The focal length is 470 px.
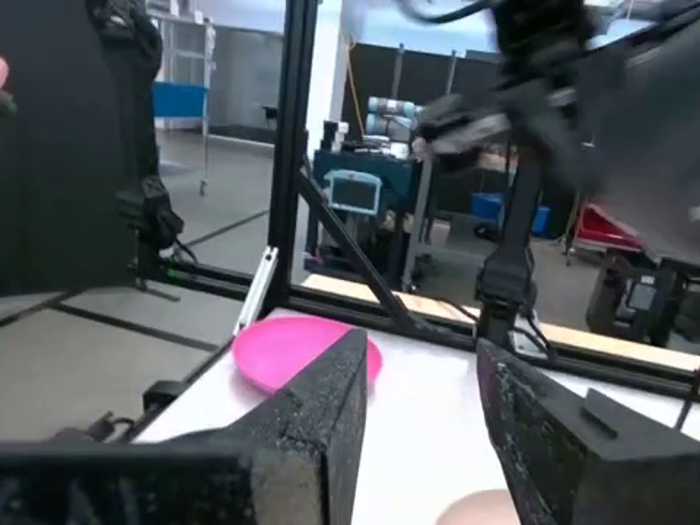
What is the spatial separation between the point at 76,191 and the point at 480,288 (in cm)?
224.0

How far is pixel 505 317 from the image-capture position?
70.7 cm

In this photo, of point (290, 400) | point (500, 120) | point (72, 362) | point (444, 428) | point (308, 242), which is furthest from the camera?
point (308, 242)

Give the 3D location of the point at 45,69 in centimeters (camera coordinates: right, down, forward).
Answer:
(-130.7, -83.2, 207.8)

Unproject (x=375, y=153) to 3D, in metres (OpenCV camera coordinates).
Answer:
(0.152, -0.629, 2.742)

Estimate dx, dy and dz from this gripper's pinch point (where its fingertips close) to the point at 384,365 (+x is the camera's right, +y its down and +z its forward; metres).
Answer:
(0.032, 0.121, 0.534)

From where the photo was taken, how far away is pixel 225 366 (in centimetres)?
59.3

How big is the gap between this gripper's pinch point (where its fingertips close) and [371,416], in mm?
458

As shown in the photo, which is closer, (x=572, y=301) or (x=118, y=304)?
(x=118, y=304)

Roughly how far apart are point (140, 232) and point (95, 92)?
1831mm

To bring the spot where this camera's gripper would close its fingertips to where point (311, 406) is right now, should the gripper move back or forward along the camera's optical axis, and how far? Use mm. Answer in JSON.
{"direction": "back", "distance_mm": 39}

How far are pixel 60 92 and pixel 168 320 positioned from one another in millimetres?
1124

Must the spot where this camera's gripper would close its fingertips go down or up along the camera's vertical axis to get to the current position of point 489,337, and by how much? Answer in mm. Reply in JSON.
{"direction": "down", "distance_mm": 96}

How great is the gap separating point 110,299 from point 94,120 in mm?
873

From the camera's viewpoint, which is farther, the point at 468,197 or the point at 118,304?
the point at 468,197

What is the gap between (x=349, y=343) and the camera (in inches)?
3.84

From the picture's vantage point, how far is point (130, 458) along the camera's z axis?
0.120 feet

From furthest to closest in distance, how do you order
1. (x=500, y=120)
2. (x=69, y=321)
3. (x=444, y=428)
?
(x=69, y=321) > (x=444, y=428) > (x=500, y=120)

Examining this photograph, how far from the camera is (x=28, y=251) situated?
2261mm

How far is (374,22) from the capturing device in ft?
14.651

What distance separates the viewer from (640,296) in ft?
8.367

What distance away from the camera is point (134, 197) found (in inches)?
29.43

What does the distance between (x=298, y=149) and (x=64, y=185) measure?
2038mm

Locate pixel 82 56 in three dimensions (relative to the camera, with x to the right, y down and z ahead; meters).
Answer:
(-1.197, -0.925, 2.159)

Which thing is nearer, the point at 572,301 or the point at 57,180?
the point at 57,180

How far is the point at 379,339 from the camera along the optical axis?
714 mm

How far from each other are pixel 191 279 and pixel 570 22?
0.695 metres
